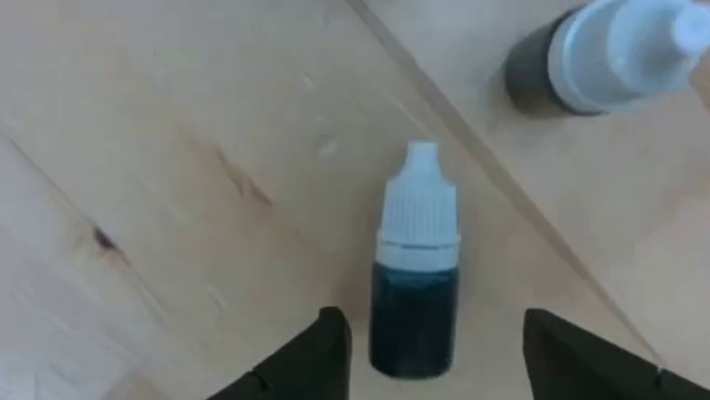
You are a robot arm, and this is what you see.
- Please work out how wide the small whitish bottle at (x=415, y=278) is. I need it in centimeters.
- 1.6cm
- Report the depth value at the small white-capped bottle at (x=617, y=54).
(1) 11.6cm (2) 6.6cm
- (2) 6.6cm
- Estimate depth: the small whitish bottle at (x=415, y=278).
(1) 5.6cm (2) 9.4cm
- (2) 9.4cm
